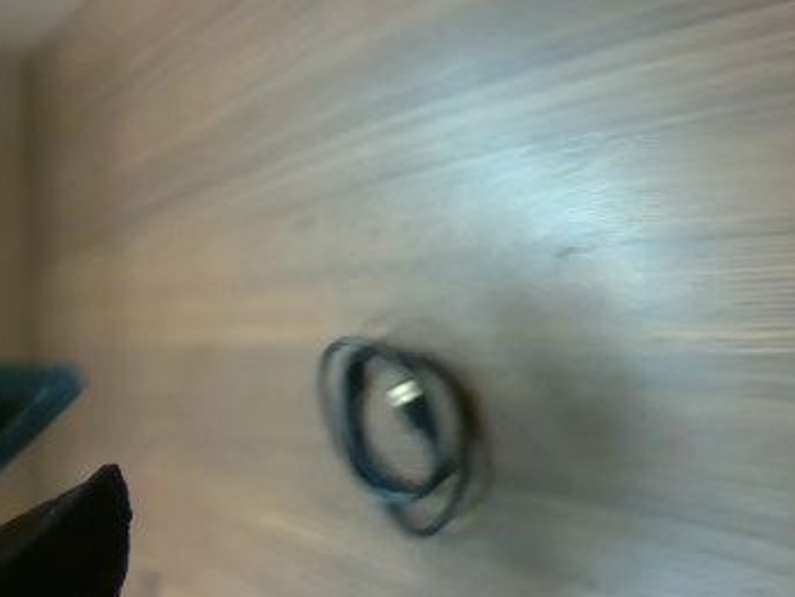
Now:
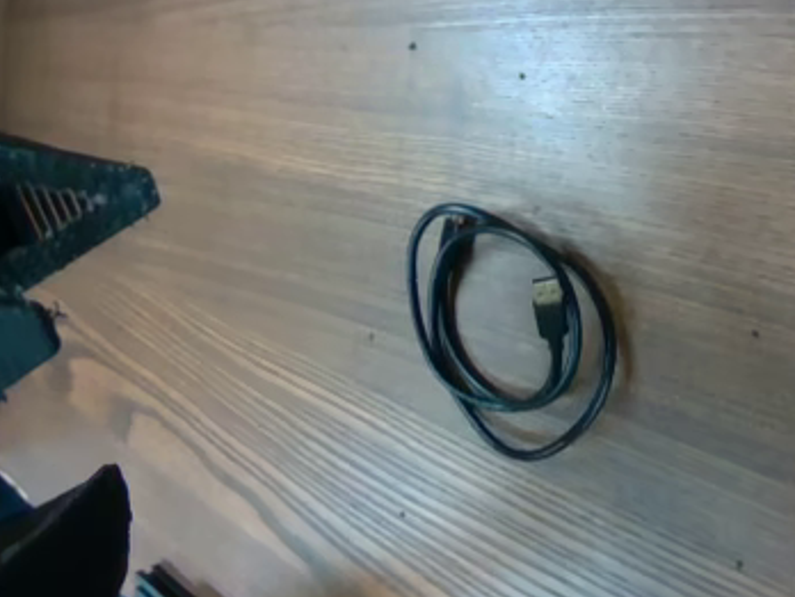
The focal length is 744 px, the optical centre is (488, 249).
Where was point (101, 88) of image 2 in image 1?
[102, 306]
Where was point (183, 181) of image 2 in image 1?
[164, 370]
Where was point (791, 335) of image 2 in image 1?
[579, 386]
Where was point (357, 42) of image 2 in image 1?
[269, 231]
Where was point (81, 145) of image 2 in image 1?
[93, 357]
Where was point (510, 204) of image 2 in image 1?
[386, 330]
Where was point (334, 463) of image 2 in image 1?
[308, 581]
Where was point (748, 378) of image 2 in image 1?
[561, 428]
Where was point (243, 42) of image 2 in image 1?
[194, 248]
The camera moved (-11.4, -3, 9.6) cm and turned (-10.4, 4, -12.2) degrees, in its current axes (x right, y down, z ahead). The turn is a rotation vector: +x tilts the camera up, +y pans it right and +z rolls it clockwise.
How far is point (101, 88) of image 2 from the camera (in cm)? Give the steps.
In image 1: (102, 306)
Lens distortion: small
With the camera's turn undone = (102, 306) rotated by (10.4, -4, 12.2) degrees = (39, 78)
Parallax in x = 39 - 101 = -62 px
Pixels from centre = 39 - 488 = -449 px
Depth = (focal length * move right - pixels from centre * move ahead) / parallax = (744 * (-11.4) - (-449) * 9.6) / (-62) = (-8481.6 - (-4310.4)) / (-62) = -4171.2 / (-62) = 67.3 cm
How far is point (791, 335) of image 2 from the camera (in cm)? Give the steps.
In image 1: (579, 386)
Lens distortion: small
With the camera's turn undone = (579, 386) rotated by (10.4, -4, 12.2) degrees = (510, 260)
Parallax in x = 510 - 791 = -281 px
Pixels from centre = 510 - 488 = 22 px
Depth = (focal length * move right - pixels from centre * move ahead) / parallax = (744 * (-11.4) - 22 * 9.6) / (-281) = (-8481.6 - 211.2) / (-281) = -8692.8 / (-281) = 30.9 cm
